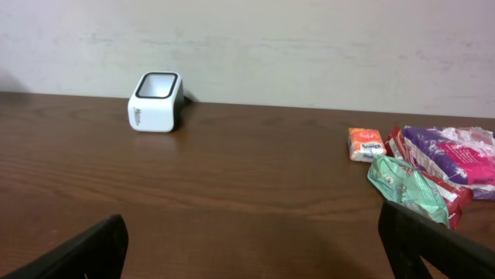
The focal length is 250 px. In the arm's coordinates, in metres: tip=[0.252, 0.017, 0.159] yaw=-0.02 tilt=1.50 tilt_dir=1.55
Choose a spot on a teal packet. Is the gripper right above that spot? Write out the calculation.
Teal packet: at (404, 187)
Going straight down, the gripper lands: below the image
Error right in the image ~ 0.209 m
Error up in the image ~ 0.188 m
Image right, in the arm's axes = (cos(yaw), sin(yaw)) = (cos(-0.02), sin(-0.02)) = (1.000, -0.020)
Image up, in the arm's axes = (-sin(yaw), cos(yaw)) = (0.020, 1.000)
Move = error right * image right + error up * image up = 0.209 * (1.000, -0.020) + 0.188 * (0.020, 1.000) = (0.213, 0.184) m
Goal = tip + move = (0.252, 0.017) + (0.213, 0.184) = (0.465, 0.201) m
Distance to move = sqrt(0.213**2 + 0.184**2) = 0.281 m
Lined up (within 0.02 m)? 0.281 >= 0.02, so no
